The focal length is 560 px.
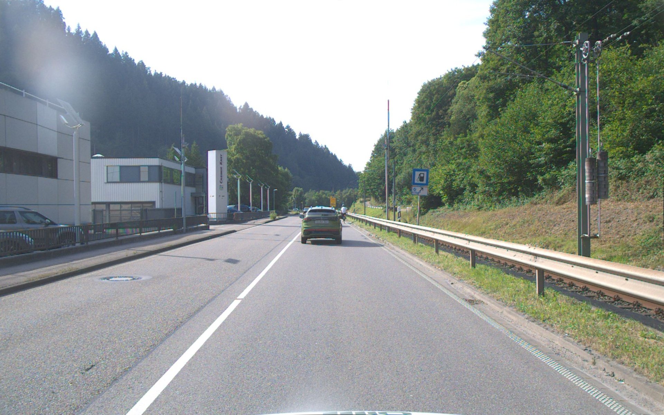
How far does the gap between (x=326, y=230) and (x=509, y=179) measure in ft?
78.7

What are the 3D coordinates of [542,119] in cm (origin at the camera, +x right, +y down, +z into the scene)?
(1308, -512, 3565)

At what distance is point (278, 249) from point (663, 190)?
661 inches

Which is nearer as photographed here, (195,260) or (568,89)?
(195,260)

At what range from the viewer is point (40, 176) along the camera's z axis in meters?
31.5

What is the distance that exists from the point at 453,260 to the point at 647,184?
16443 mm

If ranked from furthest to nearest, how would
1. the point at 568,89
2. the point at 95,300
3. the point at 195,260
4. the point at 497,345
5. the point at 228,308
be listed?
1. the point at 568,89
2. the point at 195,260
3. the point at 95,300
4. the point at 228,308
5. the point at 497,345

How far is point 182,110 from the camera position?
29051 millimetres

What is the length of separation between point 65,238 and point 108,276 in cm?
508

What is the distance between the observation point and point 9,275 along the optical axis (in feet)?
38.3

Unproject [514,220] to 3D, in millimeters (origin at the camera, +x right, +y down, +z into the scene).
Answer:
(11504, 986, 36301)

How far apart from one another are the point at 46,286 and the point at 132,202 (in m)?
46.0

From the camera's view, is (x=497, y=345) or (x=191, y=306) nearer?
(x=497, y=345)

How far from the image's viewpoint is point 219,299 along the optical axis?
9.24m

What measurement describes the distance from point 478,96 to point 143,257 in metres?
46.1

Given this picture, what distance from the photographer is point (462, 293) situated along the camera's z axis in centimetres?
1032

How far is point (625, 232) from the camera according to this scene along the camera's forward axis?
22506mm

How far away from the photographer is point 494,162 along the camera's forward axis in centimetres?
4160

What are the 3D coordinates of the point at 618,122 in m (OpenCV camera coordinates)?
(14.01, -3.87, 27.83)

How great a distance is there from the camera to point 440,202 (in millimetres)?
69433

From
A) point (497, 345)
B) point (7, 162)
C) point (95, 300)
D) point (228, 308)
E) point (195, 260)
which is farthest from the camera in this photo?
point (7, 162)

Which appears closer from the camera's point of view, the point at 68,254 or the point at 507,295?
the point at 507,295

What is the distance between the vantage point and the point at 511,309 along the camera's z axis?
828 centimetres
